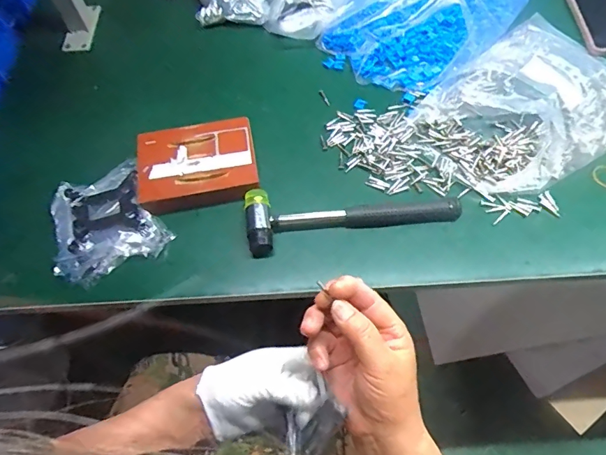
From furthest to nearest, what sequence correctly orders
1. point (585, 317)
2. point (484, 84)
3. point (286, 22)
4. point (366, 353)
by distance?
point (585, 317)
point (286, 22)
point (484, 84)
point (366, 353)

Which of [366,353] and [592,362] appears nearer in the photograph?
[366,353]

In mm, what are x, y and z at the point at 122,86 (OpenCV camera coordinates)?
(-334, -262, 802)

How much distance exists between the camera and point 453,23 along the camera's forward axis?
25.93 inches

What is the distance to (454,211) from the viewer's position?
502 millimetres

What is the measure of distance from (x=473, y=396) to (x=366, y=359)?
961mm

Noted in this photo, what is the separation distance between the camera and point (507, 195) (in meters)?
0.51

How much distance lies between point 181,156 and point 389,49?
34.1cm

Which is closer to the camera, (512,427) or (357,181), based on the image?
(357,181)

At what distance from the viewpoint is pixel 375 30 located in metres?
0.63

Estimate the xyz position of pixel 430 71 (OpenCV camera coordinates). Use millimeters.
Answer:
(180, -220, 612)

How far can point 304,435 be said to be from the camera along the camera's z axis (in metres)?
0.37

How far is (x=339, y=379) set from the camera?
38.6cm

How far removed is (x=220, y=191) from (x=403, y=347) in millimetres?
280

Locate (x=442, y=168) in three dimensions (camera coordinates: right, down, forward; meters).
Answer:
(0.173, -0.073, 0.535)

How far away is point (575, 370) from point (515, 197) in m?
0.56

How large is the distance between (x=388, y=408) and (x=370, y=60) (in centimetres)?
47.9

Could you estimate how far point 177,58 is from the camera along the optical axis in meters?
0.75

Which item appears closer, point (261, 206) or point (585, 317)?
point (261, 206)

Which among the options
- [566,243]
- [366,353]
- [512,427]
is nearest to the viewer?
[366,353]

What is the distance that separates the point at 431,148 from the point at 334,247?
0.18m

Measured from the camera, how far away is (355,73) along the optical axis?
24.24 inches

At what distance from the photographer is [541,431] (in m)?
1.07
